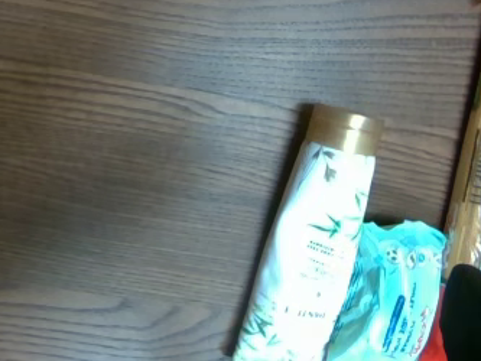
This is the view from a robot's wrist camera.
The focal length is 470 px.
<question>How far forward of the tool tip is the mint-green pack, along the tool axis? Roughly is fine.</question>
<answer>approximately 163 millimeters</answer>
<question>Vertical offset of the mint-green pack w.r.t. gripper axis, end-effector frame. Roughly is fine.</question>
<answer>down: 205 millimeters</answer>
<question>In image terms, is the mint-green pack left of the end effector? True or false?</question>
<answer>false</answer>
